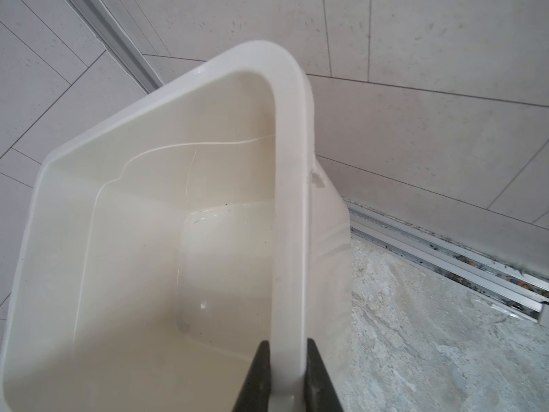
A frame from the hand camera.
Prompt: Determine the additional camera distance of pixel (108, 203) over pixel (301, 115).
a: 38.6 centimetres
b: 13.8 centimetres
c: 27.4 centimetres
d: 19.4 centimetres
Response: d: 19.4 centimetres

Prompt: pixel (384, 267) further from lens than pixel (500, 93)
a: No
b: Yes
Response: b: Yes

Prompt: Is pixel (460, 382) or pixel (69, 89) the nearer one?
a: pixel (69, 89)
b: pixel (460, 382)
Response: b: pixel (460, 382)

